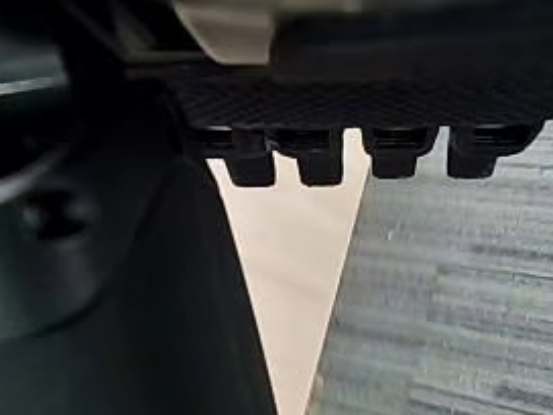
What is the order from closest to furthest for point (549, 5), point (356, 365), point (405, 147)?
point (549, 5)
point (405, 147)
point (356, 365)

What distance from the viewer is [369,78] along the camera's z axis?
0.230ft

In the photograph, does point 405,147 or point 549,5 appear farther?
point 405,147

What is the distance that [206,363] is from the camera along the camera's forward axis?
6.4 centimetres

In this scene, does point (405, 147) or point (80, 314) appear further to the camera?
point (405, 147)

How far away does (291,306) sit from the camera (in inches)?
26.94

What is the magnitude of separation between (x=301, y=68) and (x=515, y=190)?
0.649m

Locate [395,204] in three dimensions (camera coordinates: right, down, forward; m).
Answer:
(0.142, -0.005, 0.738)

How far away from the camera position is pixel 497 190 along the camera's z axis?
673mm

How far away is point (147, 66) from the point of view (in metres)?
0.066

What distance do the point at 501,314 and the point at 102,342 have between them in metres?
0.629

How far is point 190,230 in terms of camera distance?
0.212 feet

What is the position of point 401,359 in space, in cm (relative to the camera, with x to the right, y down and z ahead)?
(13.9, 16.8, 66.7)

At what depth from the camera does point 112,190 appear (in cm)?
5.8

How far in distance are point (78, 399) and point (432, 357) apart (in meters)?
0.638

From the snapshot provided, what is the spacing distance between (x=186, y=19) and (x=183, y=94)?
0.015 metres

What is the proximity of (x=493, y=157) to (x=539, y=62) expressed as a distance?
51mm

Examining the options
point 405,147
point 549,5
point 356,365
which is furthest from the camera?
point 356,365

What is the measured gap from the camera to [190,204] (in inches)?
2.59

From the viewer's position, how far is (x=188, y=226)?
6.4 centimetres

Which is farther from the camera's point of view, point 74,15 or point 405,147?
point 405,147

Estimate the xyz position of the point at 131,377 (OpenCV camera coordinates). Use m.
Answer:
(-0.013, 0.016, 0.058)

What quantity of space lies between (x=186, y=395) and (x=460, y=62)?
0.145 ft
